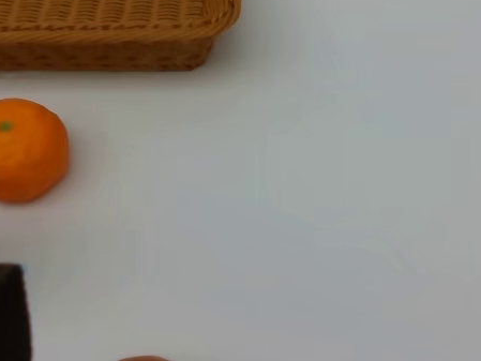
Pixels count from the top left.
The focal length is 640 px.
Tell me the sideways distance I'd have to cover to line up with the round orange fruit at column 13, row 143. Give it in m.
left 0.16 meters
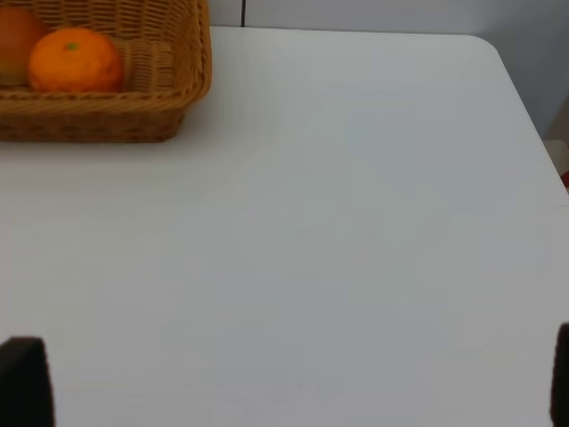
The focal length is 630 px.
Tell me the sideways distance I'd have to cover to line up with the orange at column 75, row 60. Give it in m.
left 0.16 meters
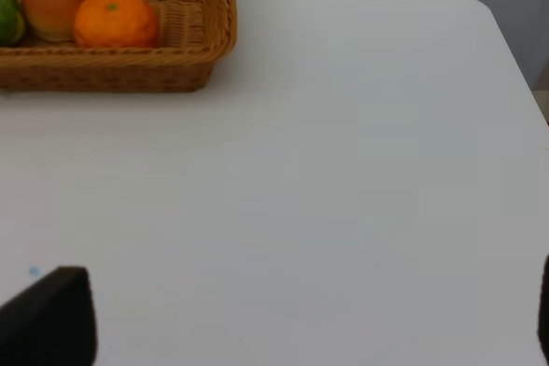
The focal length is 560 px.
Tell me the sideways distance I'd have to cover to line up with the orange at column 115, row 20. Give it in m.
left 0.16 meters
